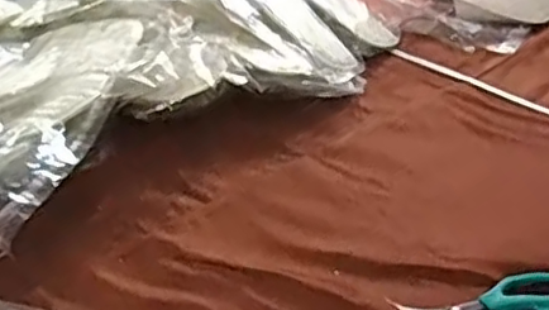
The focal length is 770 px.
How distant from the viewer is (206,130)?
77.8cm

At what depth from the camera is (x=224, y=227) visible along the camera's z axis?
646mm

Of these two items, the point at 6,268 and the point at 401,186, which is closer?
the point at 6,268

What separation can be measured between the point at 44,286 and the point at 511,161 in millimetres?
427

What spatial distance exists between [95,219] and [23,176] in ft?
0.316

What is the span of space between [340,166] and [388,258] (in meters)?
0.134

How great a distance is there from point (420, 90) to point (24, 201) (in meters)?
0.442

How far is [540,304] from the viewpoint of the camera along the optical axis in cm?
53.7

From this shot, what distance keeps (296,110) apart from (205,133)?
0.335ft

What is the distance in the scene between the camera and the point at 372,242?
627 mm

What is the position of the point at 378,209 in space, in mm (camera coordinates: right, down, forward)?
(91, 48, 665)

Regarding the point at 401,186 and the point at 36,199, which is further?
the point at 401,186

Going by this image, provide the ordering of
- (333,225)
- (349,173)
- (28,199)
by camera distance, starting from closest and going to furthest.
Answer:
1. (28,199)
2. (333,225)
3. (349,173)

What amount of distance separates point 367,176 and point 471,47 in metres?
0.291

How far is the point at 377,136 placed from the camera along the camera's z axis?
2.496 ft

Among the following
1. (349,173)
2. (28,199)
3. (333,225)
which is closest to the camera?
(28,199)

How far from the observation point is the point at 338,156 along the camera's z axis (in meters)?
0.735

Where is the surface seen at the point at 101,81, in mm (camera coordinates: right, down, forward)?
(-148, -63, 678)

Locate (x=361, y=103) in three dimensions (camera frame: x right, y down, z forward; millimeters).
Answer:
(92, -55, 811)

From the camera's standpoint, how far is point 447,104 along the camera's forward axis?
0.802 meters

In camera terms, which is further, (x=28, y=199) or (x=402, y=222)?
(x=402, y=222)

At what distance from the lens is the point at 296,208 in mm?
662

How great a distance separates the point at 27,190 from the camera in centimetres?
57.2
